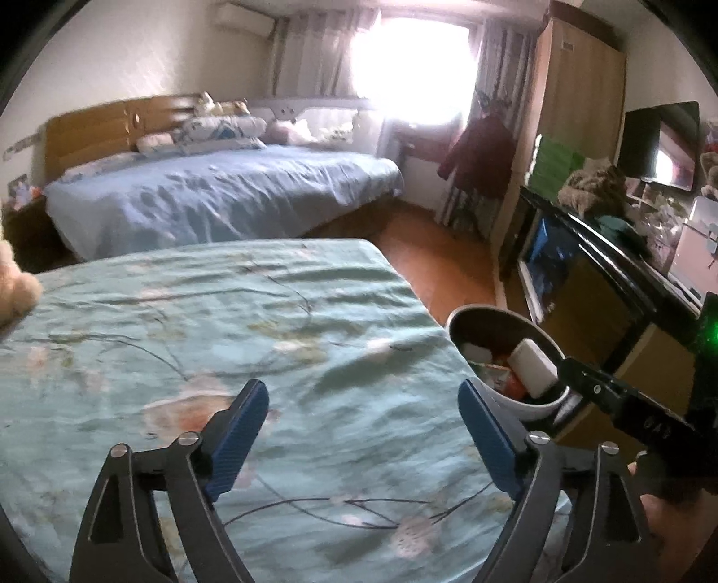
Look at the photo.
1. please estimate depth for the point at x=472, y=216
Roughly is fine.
228 cm
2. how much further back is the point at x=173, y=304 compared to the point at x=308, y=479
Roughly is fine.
11 cm
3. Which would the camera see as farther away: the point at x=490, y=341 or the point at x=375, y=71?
the point at x=375, y=71
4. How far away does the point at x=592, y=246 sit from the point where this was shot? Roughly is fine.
47 cm
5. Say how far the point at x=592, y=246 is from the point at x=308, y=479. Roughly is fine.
70 cm
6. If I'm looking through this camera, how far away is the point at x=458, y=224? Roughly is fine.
236 cm
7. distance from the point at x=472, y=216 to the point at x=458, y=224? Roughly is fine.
16 cm
